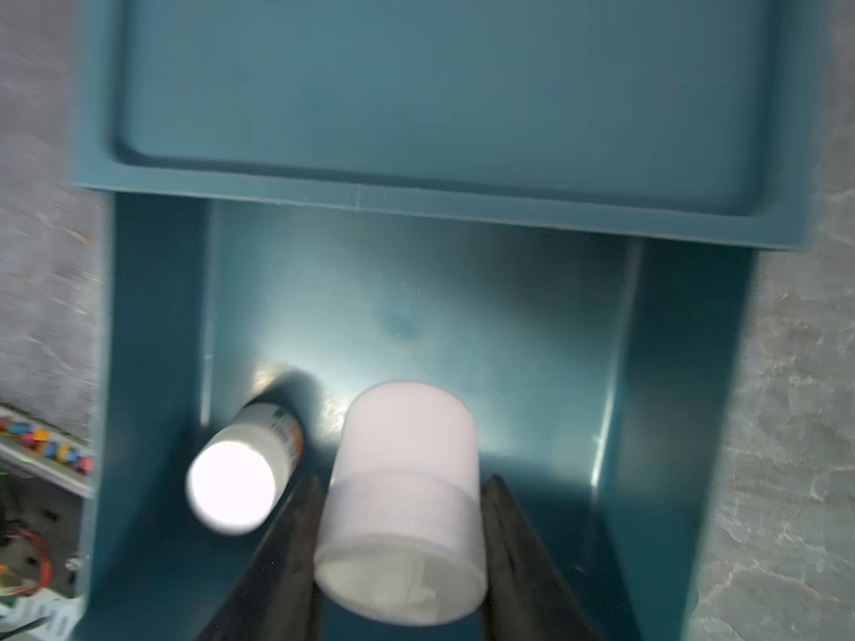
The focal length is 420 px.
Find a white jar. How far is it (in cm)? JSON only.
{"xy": [240, 471], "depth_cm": 15.5}
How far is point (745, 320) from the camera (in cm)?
11.3
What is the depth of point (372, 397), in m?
0.103
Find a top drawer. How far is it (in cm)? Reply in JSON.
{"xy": [559, 66], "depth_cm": 10.1}
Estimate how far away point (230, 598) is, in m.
0.064
